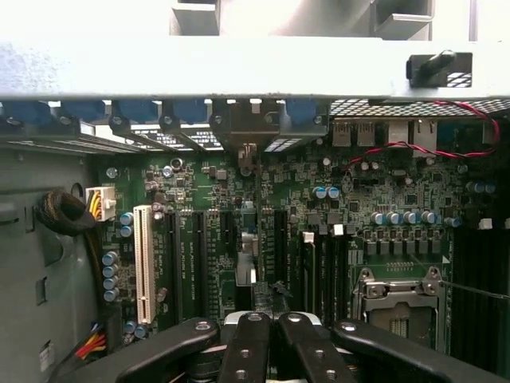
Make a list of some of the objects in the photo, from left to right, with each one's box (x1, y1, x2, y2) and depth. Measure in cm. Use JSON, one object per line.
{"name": "black cable bundle", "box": [36, 189, 96, 236], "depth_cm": 17.4}
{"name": "multicolored wire bundle", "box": [75, 325, 106, 360], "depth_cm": 20.9}
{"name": "white power connector", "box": [85, 187, 116, 222], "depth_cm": 21.9}
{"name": "multicolored wire bundle", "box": [87, 192, 101, 219], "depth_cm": 20.8}
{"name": "blue capacitor", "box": [102, 251, 119, 266], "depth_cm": 23.1}
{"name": "blue capacitor", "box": [102, 264, 118, 278], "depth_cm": 23.0}
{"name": "blue capacitor", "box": [103, 276, 119, 290], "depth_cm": 23.1}
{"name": "blue capacitor", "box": [104, 288, 120, 302], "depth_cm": 23.1}
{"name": "blue capacitor", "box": [120, 212, 134, 226], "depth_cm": 23.0}
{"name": "blue capacitor", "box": [120, 226, 133, 238], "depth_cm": 22.9}
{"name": "blue capacitor", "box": [124, 321, 137, 334], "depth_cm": 23.4}
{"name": "white PCI slot", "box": [133, 205, 156, 324], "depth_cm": 22.4}
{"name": "blue capacitor", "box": [134, 325, 147, 339], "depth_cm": 23.5}
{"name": "black PCI slot", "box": [165, 211, 182, 326], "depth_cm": 23.0}
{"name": "black PCI slot", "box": [192, 211, 209, 317], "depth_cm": 23.0}
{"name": "black PCI slot", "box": [220, 211, 237, 258], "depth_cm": 23.2}
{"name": "black RAM slot", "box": [273, 211, 288, 282], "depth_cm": 23.6}
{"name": "blue capacitor", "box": [312, 187, 328, 199], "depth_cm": 23.2}
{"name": "blue capacitor", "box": [327, 187, 339, 199], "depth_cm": 23.4}

